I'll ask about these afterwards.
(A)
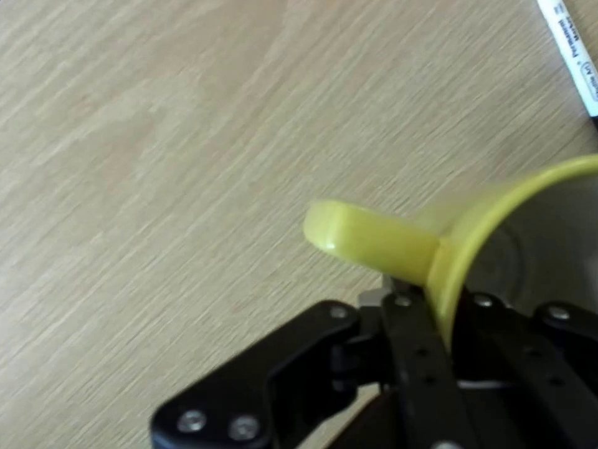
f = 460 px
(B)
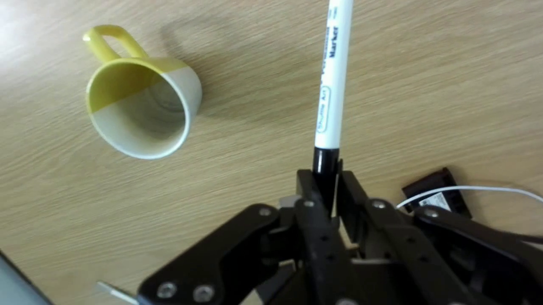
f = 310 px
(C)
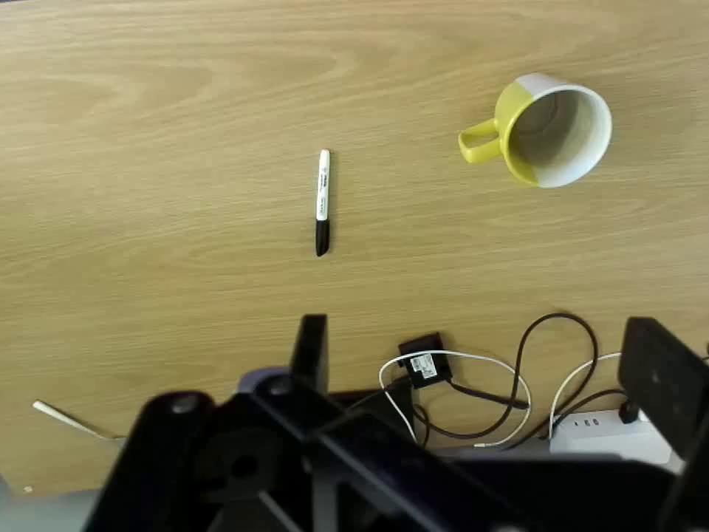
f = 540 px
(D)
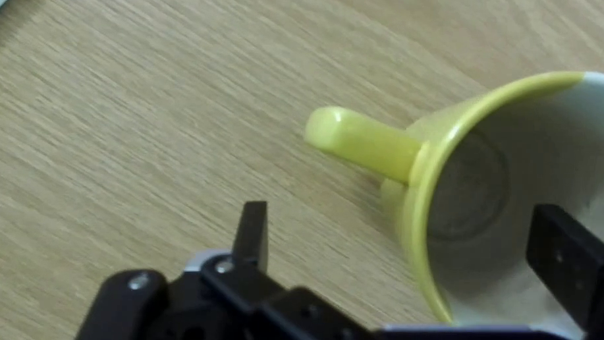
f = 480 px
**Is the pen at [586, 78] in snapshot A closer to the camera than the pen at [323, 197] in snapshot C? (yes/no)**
Yes.

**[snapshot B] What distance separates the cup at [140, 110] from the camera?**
Roughly 36.2 centimetres.

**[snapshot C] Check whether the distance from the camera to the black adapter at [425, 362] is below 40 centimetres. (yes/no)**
No.

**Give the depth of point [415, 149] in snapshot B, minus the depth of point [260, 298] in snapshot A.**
12.6 centimetres.

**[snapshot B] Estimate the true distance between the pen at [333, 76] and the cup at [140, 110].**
Roughly 28.0 centimetres.

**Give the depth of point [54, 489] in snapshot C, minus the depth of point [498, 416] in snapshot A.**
89.9 centimetres.

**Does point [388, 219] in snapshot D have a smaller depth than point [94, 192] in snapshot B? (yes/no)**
Yes.

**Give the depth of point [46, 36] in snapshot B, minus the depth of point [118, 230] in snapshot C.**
-30.1 centimetres.

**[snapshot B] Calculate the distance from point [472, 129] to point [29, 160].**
Roughly 61.2 centimetres.

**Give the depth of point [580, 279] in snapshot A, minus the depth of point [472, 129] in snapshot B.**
-19.0 centimetres.

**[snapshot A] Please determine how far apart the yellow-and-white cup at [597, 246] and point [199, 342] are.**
Roughly 21.0 centimetres.

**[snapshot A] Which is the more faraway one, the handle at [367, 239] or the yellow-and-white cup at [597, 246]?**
The yellow-and-white cup.

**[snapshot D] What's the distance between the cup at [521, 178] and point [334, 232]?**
Roughly 9.8 centimetres.

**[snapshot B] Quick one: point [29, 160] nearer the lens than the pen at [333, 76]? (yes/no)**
No.

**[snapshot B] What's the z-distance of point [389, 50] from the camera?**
Roughly 34.3 centimetres.

